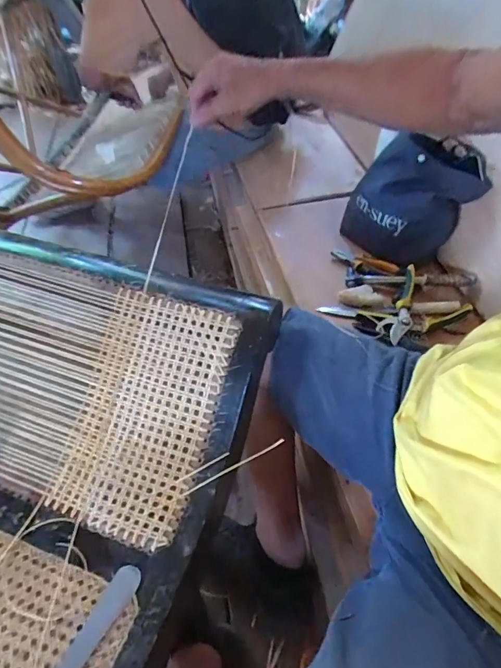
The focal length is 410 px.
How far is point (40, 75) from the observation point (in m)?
1.95

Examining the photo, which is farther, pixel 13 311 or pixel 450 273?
pixel 450 273

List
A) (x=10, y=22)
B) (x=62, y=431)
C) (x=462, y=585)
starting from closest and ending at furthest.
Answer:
(x=462, y=585) < (x=62, y=431) < (x=10, y=22)

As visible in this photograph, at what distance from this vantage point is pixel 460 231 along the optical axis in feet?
2.69

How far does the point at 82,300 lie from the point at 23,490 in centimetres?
26.2

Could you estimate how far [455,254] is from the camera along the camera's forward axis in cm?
81.8

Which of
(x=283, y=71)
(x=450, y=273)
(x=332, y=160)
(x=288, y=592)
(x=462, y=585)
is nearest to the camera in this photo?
(x=462, y=585)

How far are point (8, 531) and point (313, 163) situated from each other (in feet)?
3.48

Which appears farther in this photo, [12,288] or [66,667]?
[12,288]

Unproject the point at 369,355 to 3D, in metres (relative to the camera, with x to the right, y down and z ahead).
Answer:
(0.166, 0.030, 0.572)

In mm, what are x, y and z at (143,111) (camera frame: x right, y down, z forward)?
(-352, -729, 1345)

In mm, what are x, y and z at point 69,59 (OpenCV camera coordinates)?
(-940, -1421, 2121)

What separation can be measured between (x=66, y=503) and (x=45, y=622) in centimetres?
12.4

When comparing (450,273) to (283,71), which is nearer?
(283,71)

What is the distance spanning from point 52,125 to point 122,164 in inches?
45.75

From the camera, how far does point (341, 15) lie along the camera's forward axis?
1466 mm

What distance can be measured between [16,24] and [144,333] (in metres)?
1.91

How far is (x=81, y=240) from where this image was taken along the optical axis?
4.714 ft

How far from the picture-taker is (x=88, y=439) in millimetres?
552

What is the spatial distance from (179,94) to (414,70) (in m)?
0.97

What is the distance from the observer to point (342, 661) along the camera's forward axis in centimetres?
35.9

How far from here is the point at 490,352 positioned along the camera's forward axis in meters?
0.36

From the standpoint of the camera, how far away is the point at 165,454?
536 mm
